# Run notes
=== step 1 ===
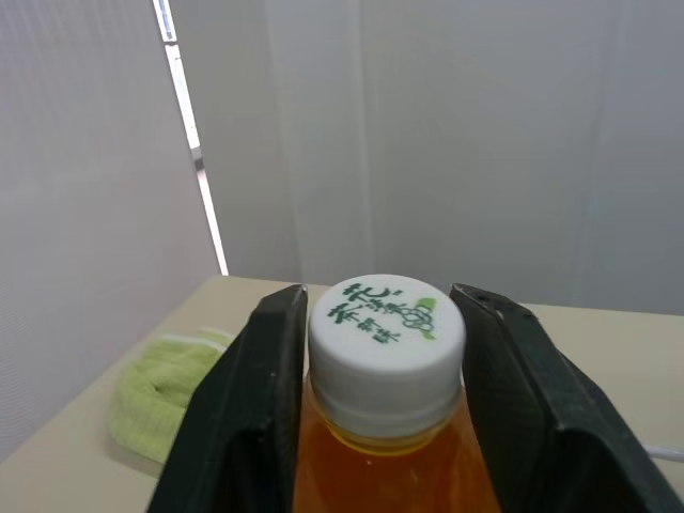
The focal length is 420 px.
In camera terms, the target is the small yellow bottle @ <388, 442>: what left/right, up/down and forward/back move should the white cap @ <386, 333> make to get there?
right: 0 millimeters, then down: 20 millimeters, then back: 1 millimeter
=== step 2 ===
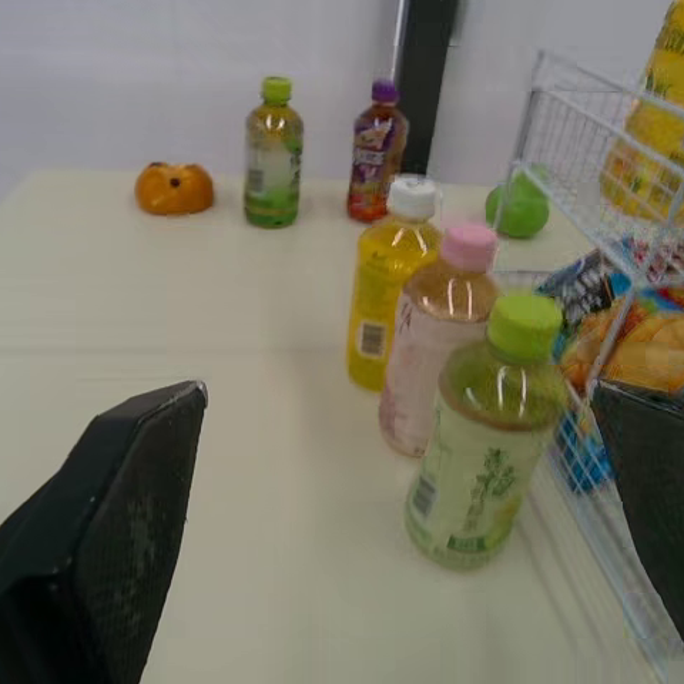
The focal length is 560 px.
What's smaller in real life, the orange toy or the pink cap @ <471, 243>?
the pink cap
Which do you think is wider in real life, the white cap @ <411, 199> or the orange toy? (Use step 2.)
the orange toy
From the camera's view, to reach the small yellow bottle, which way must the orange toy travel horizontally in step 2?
right
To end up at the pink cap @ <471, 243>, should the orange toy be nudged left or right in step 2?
right
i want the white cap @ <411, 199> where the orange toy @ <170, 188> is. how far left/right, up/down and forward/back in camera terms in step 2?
left: 237 millimeters, then up: 82 millimeters, then forward: 277 millimeters
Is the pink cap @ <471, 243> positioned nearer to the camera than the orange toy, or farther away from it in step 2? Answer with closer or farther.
closer
